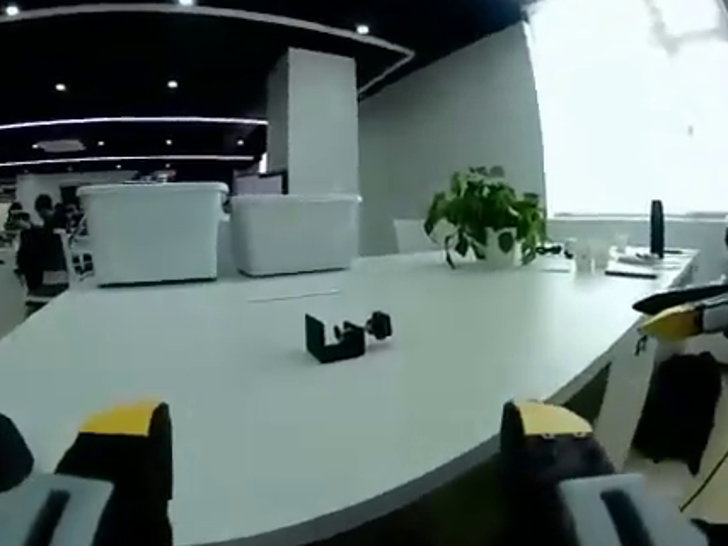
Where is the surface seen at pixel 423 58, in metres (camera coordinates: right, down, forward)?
(0.729, -2.414, 3.556)

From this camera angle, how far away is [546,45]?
2.251 meters

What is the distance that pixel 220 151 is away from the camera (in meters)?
5.656

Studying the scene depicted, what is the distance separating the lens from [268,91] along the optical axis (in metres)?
3.468

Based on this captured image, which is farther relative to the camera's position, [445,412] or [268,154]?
[268,154]

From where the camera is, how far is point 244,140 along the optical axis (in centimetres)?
531.0

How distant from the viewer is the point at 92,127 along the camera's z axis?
13.242 ft

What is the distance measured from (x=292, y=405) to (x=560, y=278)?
2.618 feet

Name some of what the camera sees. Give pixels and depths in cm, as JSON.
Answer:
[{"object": "small black clamp fixture", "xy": [345, 335], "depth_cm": 42.5}, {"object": "potted plant", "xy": [493, 215], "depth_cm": 103.8}, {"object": "white desk", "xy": [224, 432], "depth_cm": 24.9}]

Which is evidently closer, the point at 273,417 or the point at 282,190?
the point at 273,417

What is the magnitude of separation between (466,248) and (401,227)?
0.697m

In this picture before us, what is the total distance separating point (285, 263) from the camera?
1.066 meters

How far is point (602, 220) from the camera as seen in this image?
7.082 ft

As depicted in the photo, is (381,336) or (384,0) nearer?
(381,336)

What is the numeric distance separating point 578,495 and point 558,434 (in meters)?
0.029

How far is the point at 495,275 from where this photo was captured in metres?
0.958

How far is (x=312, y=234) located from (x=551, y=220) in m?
2.236

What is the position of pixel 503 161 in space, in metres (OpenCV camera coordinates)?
(1.255, -0.954, 2.911)
